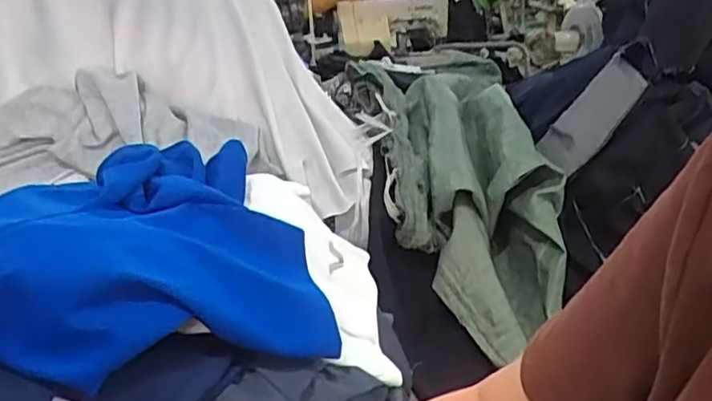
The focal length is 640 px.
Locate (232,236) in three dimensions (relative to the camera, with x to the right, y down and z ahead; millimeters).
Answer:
(-123, 36, 637)

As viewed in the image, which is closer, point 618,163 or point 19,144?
point 19,144

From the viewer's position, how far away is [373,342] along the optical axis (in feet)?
2.482

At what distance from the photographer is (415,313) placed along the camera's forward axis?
3.656 feet

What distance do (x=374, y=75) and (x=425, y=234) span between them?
0.413m

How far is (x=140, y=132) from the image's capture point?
989mm

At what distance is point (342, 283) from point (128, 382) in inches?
12.07

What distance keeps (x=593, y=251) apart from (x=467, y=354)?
0.291 meters

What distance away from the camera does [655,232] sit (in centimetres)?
27.2

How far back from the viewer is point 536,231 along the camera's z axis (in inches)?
44.31

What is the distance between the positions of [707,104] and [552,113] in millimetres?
269

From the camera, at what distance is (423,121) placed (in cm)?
138.1

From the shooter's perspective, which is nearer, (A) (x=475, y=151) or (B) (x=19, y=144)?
(B) (x=19, y=144)

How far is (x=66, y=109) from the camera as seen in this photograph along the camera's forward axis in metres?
0.963

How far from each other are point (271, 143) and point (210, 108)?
0.463 meters

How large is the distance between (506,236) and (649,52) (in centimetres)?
44.6

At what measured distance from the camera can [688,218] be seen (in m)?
0.239

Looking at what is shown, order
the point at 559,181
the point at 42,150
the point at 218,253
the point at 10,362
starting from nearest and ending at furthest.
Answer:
the point at 10,362 < the point at 218,253 < the point at 42,150 < the point at 559,181

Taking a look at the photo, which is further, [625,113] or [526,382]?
[625,113]

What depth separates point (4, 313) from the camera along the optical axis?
1.751 ft

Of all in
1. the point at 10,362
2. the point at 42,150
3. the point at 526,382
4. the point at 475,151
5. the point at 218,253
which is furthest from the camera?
the point at 475,151

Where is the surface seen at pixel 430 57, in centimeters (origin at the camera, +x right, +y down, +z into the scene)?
(30.8, -58.8, 262.7)

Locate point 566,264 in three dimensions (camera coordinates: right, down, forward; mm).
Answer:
(360, 109, 1093)
